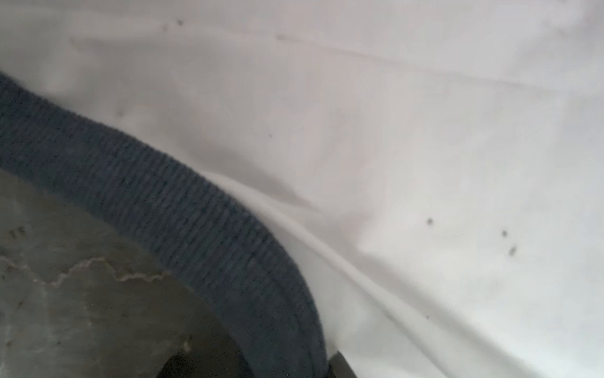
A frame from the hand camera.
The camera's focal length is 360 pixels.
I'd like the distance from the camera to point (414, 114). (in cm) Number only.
8.9
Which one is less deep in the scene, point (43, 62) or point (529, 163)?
point (43, 62)
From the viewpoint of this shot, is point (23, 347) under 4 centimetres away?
no
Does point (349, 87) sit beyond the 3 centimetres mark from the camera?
yes
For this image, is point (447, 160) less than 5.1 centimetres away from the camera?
no
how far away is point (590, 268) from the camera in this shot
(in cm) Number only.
10.5
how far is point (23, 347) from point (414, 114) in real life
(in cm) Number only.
10.9
